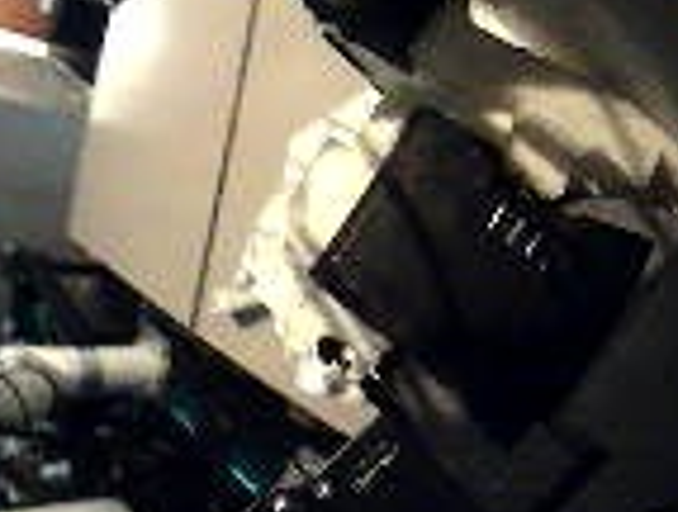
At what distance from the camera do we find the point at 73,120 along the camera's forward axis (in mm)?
1616

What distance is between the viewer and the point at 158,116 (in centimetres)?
66.0

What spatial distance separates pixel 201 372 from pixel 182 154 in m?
0.402

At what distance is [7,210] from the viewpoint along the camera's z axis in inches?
58.73

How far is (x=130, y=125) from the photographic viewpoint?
29.64 inches

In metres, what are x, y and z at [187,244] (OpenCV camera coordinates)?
(-0.243, -0.017, 0.552)

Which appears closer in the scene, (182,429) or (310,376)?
(310,376)

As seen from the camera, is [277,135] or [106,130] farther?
[106,130]

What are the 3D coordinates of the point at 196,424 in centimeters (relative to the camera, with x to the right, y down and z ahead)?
(-23.9, 31.6, 59.5)

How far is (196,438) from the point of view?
592 millimetres

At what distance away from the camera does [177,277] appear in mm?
557

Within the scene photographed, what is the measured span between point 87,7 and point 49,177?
127.9cm

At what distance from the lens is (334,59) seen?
41.8 cm

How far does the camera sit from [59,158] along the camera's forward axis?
1.634 meters

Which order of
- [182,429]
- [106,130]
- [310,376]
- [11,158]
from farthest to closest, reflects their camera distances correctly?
[11,158] > [106,130] > [182,429] > [310,376]

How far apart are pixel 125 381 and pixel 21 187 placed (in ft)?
5.973

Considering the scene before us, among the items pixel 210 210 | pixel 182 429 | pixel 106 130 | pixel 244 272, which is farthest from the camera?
pixel 106 130

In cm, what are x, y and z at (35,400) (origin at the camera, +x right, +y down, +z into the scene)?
(-40.0, 22.1, 36.4)

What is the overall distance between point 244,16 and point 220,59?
8.6 cm

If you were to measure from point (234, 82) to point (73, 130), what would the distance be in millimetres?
1826

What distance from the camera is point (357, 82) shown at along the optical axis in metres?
0.398

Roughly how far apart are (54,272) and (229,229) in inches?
42.62

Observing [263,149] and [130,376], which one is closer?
[263,149]
